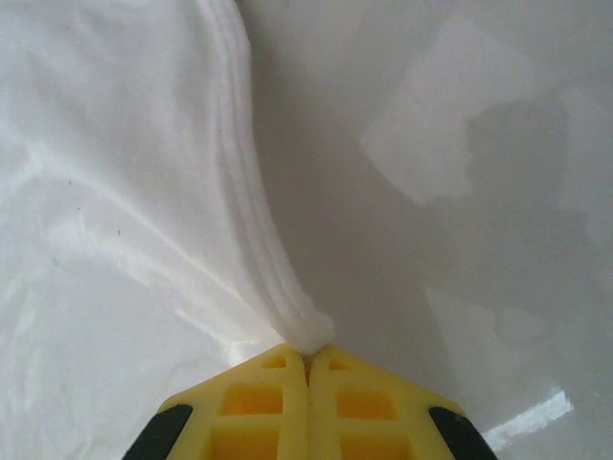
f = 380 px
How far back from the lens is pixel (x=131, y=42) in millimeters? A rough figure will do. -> Pixel (x=131, y=42) has a depth from the camera of 169 mm.
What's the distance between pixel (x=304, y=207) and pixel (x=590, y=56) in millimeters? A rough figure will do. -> In the real scene, pixel (x=304, y=207) and pixel (x=590, y=56) are separated by 99 mm, point to point.
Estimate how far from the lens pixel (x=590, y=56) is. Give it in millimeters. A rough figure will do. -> The camera sees pixel (x=590, y=56) at a depth of 100 mm.
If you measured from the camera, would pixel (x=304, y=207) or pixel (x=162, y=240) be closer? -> Comparing how far pixel (x=304, y=207) and pixel (x=162, y=240) are from the camera, the nearer is pixel (x=304, y=207).
